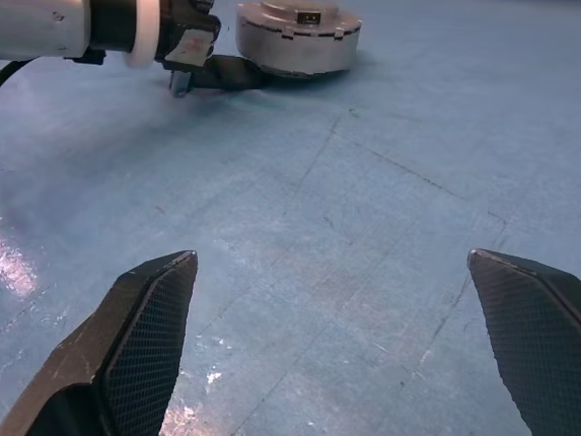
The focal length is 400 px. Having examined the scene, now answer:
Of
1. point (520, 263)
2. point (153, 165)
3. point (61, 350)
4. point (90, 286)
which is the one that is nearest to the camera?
point (61, 350)

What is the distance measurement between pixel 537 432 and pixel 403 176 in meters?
0.159

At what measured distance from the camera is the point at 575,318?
0.066 meters

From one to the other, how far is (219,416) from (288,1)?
292 mm

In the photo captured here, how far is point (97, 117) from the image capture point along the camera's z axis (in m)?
0.302

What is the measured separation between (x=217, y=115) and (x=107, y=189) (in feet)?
0.319

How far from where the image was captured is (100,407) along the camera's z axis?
60mm

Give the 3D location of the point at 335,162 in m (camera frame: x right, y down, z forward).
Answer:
(0.026, -0.032, 0.235)

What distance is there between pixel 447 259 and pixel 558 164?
3.84 inches

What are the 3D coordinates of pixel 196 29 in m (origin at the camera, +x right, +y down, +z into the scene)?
(-0.059, -0.118, 0.247)

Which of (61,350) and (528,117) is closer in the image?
(61,350)

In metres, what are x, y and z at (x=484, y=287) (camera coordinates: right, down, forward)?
(0.048, 0.017, 0.097)

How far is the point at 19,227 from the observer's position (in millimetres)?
215

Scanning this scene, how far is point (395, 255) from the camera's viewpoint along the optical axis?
18.0 cm

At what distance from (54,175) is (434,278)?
0.758 ft

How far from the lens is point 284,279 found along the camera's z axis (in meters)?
0.176

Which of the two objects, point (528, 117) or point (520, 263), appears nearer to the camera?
point (520, 263)

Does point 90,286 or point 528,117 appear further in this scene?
point 528,117

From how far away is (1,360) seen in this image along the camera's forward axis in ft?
0.510

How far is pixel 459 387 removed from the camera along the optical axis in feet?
0.441

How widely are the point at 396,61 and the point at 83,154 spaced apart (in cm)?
25.4

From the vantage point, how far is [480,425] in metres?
0.125

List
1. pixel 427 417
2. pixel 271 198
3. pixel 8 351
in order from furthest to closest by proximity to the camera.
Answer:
pixel 271 198 > pixel 8 351 > pixel 427 417
